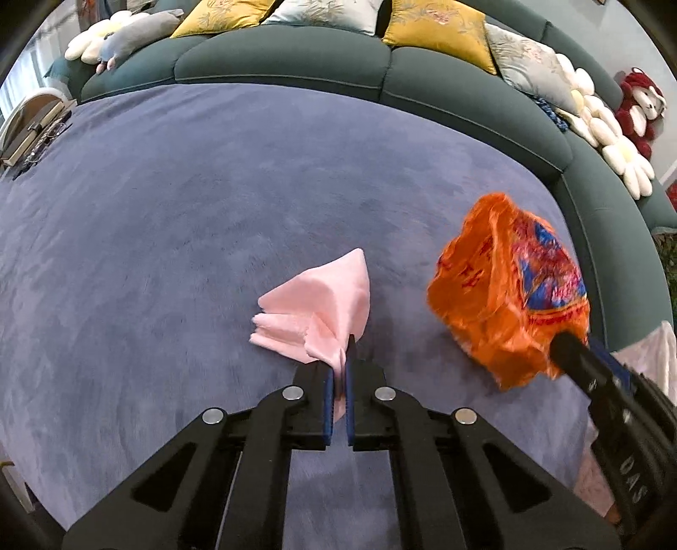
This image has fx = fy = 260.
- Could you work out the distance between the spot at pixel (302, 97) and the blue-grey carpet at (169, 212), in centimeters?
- Close to 21.7 centimeters.
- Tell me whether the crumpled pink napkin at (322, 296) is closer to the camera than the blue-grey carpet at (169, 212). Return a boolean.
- True
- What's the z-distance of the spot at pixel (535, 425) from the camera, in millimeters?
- It's roughly 135 millimeters from the lens.
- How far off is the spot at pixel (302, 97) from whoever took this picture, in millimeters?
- About 270 millimeters.
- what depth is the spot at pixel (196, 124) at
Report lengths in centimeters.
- It's about 22.8 centimeters away.
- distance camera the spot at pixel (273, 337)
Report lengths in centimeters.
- It's roughly 13.6 centimeters from the lens.
